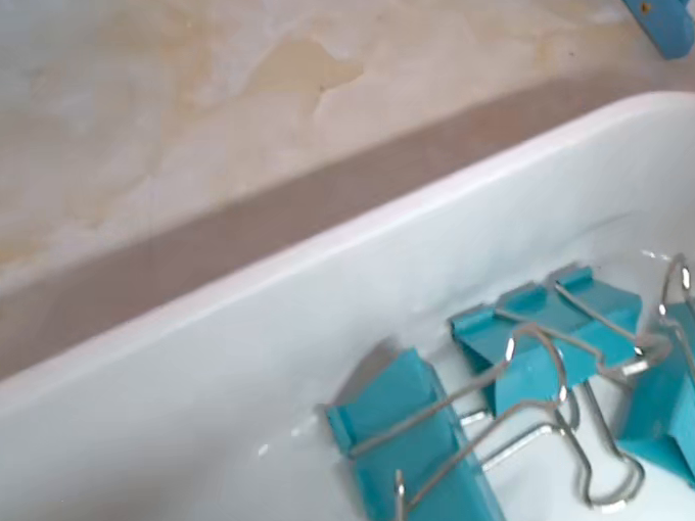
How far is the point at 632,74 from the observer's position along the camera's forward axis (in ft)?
0.871

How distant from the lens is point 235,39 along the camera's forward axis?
10.48 inches

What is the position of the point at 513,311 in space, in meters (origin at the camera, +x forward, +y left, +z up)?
(0.210, -0.052, -0.015)

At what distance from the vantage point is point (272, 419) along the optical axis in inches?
7.77

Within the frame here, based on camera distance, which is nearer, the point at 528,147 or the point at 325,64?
the point at 528,147

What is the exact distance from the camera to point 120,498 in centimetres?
18.1

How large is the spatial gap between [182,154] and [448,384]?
10.9 centimetres

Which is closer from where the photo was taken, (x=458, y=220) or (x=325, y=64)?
(x=458, y=220)

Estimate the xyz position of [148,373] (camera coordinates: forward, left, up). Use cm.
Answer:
(15.5, 3.6, -2.1)

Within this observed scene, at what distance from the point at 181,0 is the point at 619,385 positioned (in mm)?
196

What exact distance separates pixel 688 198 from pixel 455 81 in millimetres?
99

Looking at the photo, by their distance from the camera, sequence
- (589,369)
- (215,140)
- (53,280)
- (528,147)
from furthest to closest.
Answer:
(215,140) → (53,280) → (589,369) → (528,147)

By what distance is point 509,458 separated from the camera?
0.198 meters

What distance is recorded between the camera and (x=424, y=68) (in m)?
0.263

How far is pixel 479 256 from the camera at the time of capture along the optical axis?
0.195 metres

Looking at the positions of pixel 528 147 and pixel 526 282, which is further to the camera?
pixel 526 282

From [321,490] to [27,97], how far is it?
0.147 metres

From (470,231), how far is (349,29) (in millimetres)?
119

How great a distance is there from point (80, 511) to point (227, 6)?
16.9cm

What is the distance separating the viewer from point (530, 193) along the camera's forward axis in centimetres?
18.2

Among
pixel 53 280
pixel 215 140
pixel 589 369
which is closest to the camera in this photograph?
pixel 589 369

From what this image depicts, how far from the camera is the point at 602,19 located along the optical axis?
277 millimetres

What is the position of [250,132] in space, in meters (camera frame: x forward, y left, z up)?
(0.249, 0.028, 0.039)
